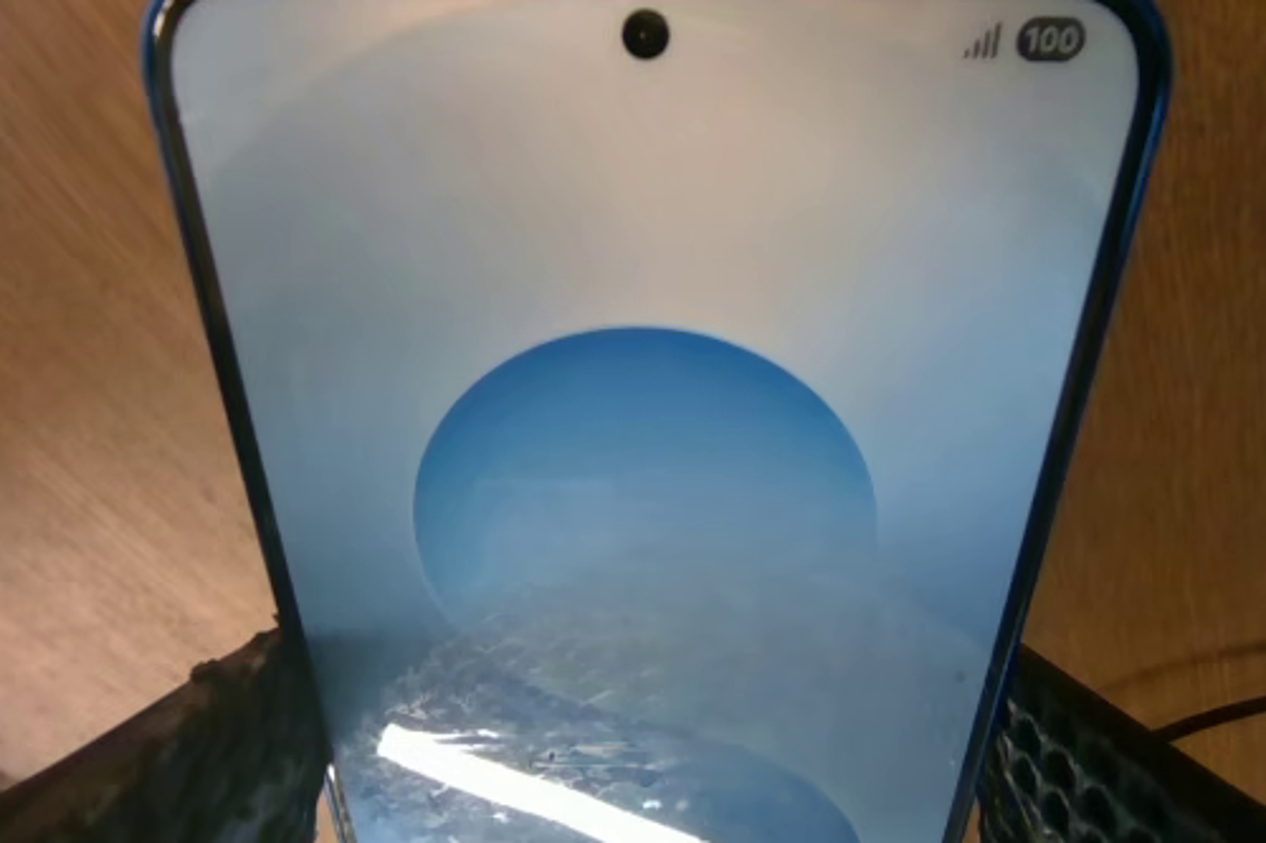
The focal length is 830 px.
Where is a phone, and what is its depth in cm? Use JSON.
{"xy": [654, 224], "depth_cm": 6.8}
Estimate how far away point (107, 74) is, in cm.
16.6
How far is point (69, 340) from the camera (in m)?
0.201
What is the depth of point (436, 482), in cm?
7.9
